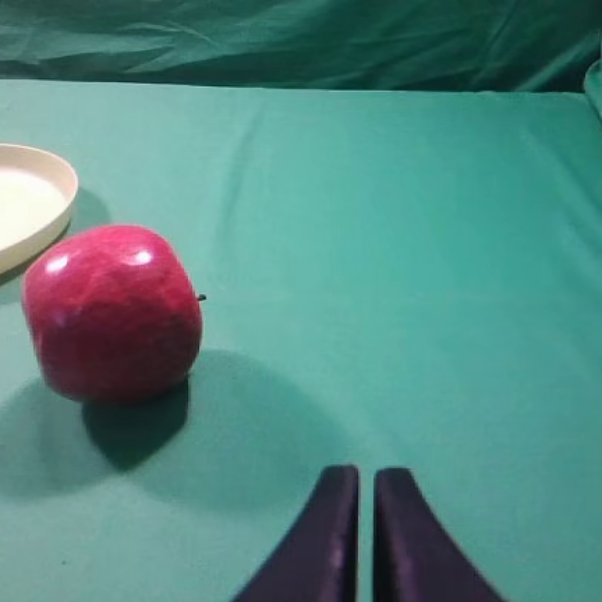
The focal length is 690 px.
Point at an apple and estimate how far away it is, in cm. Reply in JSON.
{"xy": [109, 300], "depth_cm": 28.7}
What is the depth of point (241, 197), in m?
0.497
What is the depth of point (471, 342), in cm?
37.0
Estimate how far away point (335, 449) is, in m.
0.309
